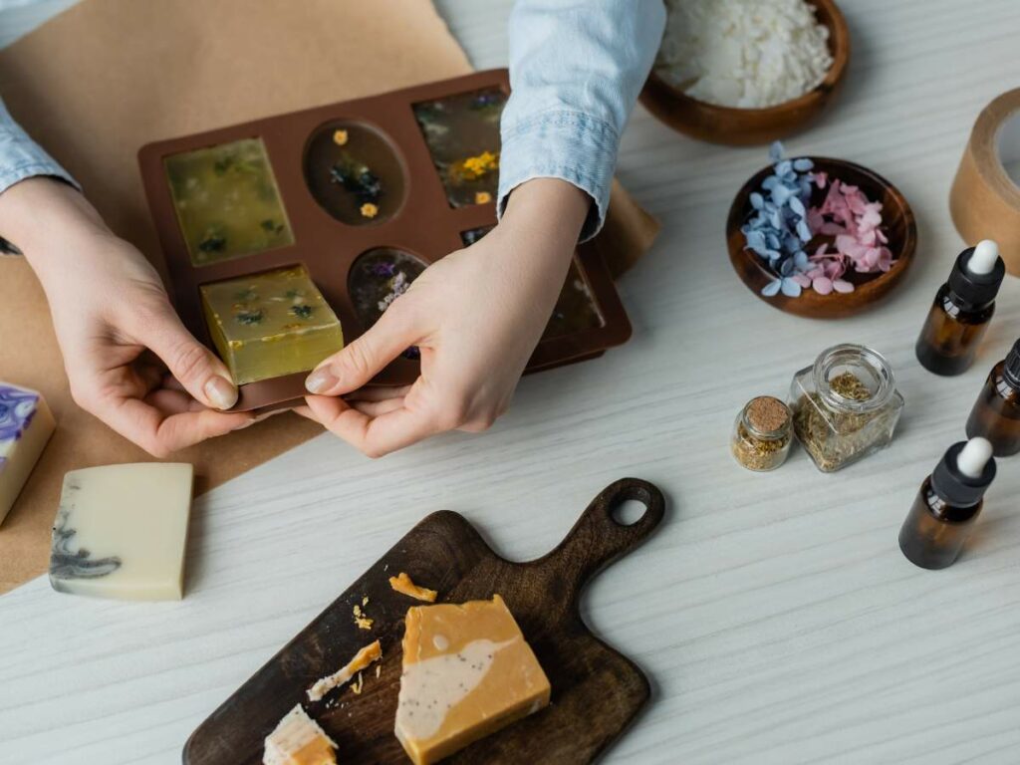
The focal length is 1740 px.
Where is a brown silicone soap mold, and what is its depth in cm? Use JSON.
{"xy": [368, 237], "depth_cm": 92.7}
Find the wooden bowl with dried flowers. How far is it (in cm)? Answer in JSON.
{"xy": [820, 235], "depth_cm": 94.3}
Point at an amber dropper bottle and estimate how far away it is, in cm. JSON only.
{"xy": [962, 310], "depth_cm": 88.4}
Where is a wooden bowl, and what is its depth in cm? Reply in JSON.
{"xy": [861, 282], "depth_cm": 92.9}
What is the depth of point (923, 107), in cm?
101.2
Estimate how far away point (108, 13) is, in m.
1.029
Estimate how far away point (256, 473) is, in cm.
89.7
